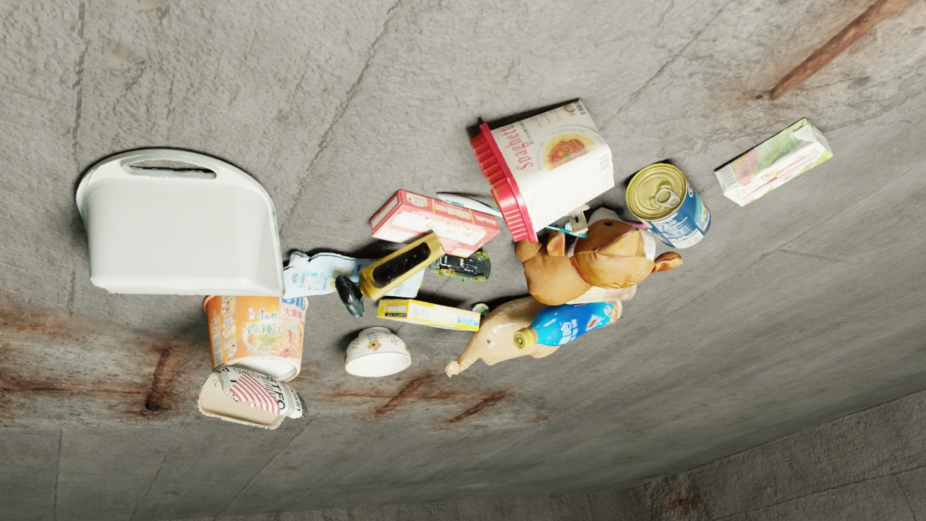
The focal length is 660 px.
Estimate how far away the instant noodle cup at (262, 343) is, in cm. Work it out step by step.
Edges: (203, 307), (308, 307)
Real size ≈ 15.2 cm
Apparent size = 308 - 203 = 105 px
Depth = focal length × real size / apparent size = 660 × 15.2 / 105 = 95.5 cm
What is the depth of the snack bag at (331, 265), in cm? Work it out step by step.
Edges: (283, 274), (423, 274)
Real size ≈ 19.5 cm
Apparent size = 423 - 283 = 140 px
Depth = focal length × real size / apparent size = 660 × 19.5 / 140 = 91.9 cm
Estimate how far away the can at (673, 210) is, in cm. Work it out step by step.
Edges: (636, 172), (702, 238)
Real size ≈ 11.9 cm
Apparent size = √((702 - 636)² + (238 - 172)²) = 93 px
Depth = focal length × real size / apparent size = 660 × 11.9 / 93 = 84.5 cm
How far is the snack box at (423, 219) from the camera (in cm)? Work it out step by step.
Edges: (376, 211), (494, 236)
Real size ≈ 15.4 cm
Apparent size = √((494 - 376)² + (236 - 211)²) = 121 px
Depth = focal length × real size / apparent size = 660 × 15.4 / 121 = 84.0 cm
